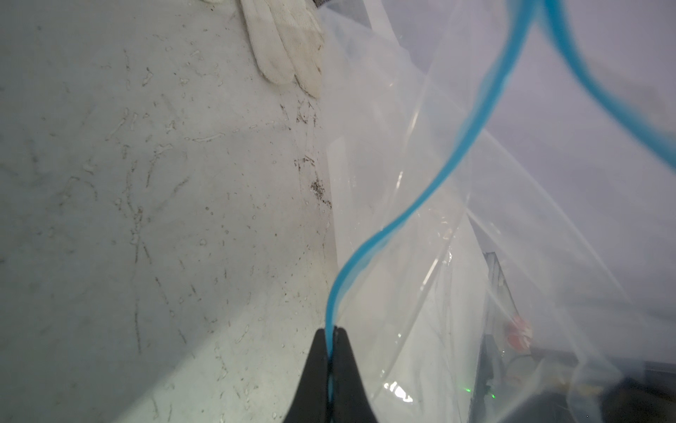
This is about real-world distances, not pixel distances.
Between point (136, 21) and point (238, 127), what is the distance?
0.07 metres

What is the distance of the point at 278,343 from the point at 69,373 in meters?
0.09

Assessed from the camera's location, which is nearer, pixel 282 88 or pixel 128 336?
pixel 128 336

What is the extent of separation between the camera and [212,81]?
161 mm

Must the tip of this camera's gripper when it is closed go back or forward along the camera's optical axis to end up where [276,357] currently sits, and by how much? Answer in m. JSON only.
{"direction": "forward", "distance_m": 0.055}

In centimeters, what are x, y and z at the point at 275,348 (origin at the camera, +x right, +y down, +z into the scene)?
(-3.6, 8.2, 14.9)

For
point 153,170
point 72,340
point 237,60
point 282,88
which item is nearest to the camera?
point 72,340

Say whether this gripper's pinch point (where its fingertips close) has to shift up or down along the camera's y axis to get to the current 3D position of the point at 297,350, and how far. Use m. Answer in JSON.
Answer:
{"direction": "down", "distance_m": 0.038}

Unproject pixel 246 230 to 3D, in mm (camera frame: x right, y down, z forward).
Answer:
(-56, 14, 155)

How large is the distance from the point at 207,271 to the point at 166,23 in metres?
0.15

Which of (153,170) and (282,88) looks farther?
(282,88)

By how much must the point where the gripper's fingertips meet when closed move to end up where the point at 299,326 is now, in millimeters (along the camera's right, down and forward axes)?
(-22, 26, 71)

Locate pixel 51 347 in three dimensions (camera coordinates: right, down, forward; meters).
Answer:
(-0.107, 0.050, 0.090)

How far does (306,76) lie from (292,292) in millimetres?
181

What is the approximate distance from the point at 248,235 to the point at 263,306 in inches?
1.70

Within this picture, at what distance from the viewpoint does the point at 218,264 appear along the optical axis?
0.453ft

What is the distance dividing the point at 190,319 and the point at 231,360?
31 millimetres

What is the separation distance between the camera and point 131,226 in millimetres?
115

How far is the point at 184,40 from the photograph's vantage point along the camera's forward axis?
0.506 ft

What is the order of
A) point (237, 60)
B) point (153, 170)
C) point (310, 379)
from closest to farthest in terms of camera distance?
point (310, 379) < point (153, 170) < point (237, 60)

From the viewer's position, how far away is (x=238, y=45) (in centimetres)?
18.3

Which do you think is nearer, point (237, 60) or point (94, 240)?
point (94, 240)

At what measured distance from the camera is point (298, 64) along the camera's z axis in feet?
0.72

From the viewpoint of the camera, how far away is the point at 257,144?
175mm

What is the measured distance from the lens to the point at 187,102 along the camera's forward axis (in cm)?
14.7

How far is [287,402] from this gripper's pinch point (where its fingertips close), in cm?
8.5

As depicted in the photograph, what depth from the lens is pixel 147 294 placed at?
0.372ft
